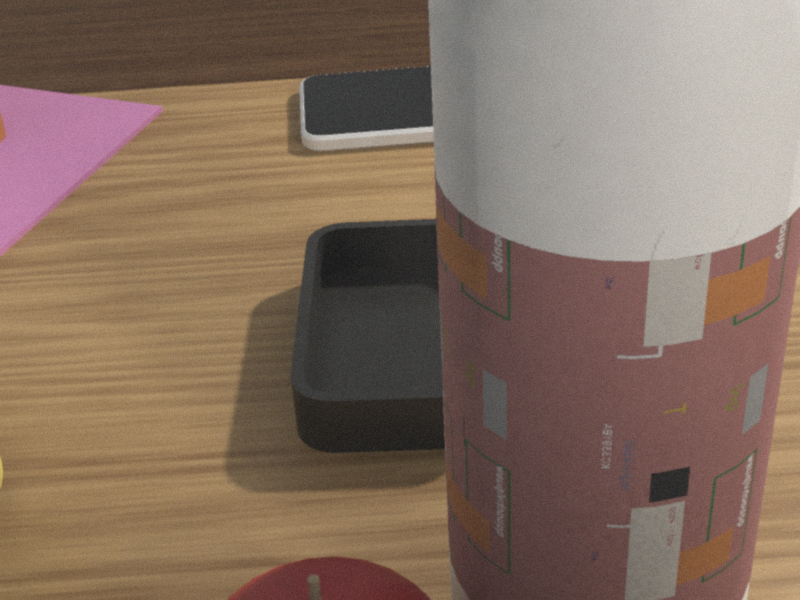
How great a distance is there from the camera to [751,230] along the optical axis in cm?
23.5

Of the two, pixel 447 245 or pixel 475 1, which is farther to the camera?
pixel 447 245

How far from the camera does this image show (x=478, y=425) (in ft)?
0.90

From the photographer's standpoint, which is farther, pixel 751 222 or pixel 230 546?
pixel 230 546

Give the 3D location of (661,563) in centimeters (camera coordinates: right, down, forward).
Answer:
(5.7, 5.7, 27.8)

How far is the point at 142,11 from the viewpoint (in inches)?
112.66

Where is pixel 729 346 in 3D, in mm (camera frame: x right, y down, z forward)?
(64, 9, 249)

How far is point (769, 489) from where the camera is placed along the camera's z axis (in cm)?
39.5

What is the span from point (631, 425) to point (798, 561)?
0.14m

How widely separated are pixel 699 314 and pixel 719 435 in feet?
0.11

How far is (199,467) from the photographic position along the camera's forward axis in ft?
1.37

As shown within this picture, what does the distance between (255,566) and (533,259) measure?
0.18 metres

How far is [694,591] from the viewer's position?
287 millimetres

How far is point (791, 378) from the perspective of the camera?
439 millimetres

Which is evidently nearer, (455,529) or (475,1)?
(475,1)

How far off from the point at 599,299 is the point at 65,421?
0.26m

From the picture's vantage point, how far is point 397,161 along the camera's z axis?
0.58 meters
